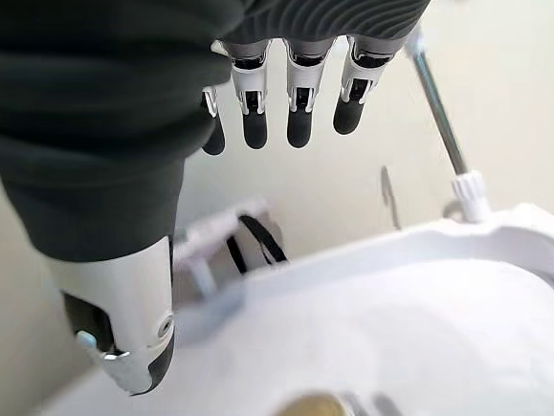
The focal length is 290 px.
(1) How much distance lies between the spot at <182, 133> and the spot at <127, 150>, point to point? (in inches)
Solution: about 0.4 in
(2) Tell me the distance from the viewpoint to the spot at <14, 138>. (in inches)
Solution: about 2.0 in
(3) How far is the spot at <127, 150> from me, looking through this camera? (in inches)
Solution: about 2.2 in
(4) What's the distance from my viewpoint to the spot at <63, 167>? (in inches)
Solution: about 2.1 in
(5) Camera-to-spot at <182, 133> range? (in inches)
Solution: about 2.4 in
